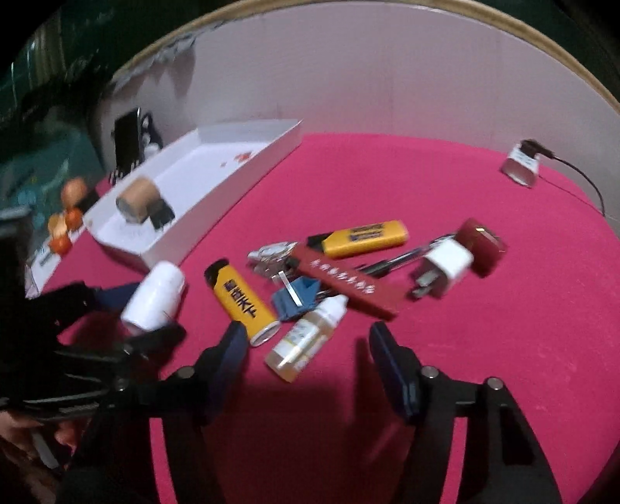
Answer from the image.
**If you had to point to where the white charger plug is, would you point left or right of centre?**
right

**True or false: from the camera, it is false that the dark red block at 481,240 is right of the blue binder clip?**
false

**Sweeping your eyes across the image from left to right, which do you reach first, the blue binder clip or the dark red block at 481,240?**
the blue binder clip

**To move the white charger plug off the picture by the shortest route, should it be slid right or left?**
right

